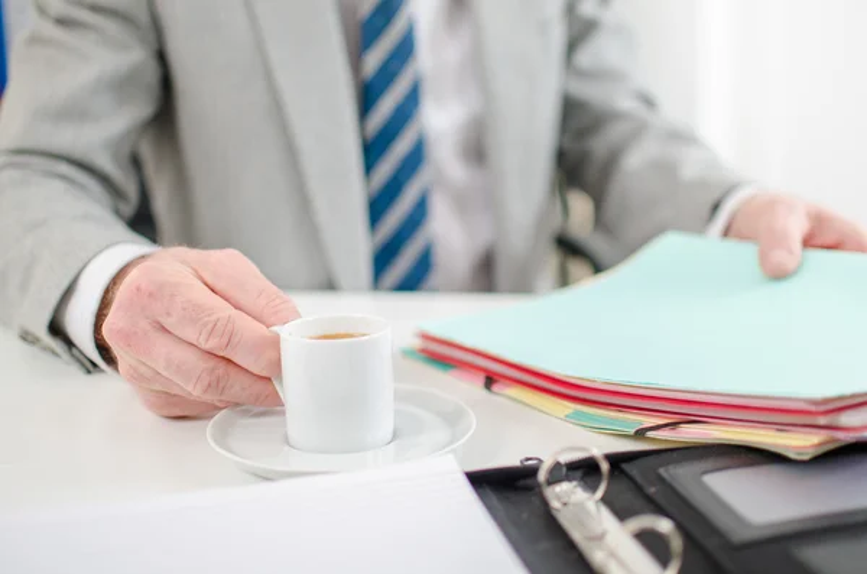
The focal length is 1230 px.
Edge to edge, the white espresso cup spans 0.053 m.
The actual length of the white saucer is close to 0.124 m.
